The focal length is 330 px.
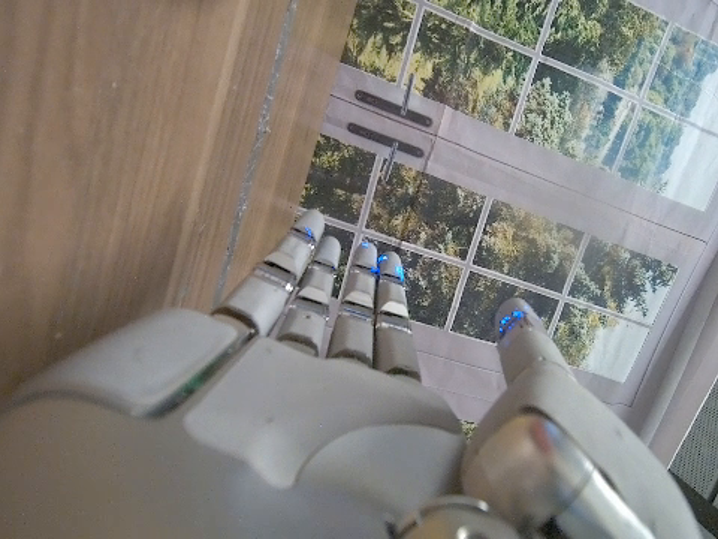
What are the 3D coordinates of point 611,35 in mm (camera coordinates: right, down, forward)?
(404, -346, 499)

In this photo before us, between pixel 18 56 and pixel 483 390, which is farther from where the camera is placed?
pixel 483 390

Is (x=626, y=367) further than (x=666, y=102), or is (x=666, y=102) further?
(x=626, y=367)

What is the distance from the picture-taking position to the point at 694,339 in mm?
569

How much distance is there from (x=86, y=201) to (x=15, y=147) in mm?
32

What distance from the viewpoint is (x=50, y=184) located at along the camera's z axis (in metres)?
0.123

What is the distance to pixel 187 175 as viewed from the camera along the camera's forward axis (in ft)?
0.667

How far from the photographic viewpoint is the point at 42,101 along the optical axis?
11.3 centimetres

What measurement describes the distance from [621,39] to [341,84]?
452 mm

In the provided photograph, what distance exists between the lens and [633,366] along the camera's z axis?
597 mm

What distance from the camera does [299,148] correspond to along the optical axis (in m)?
0.444

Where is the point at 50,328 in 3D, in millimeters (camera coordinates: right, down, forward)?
(-115, 21, 142)

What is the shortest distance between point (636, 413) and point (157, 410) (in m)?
0.862

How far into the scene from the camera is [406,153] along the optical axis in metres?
0.537

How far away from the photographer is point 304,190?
0.548 m

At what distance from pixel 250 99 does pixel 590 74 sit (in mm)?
550

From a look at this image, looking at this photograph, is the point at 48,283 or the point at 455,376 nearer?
the point at 48,283

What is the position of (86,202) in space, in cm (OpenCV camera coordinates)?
(-10.0, -2.3, 14.0)

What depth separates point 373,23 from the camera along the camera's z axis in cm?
51.1

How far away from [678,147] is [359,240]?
22.46 inches

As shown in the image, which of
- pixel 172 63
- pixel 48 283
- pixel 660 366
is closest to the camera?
pixel 48 283

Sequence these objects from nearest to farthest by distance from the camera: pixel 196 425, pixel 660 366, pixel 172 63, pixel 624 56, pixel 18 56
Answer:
pixel 196 425 < pixel 18 56 < pixel 172 63 < pixel 624 56 < pixel 660 366
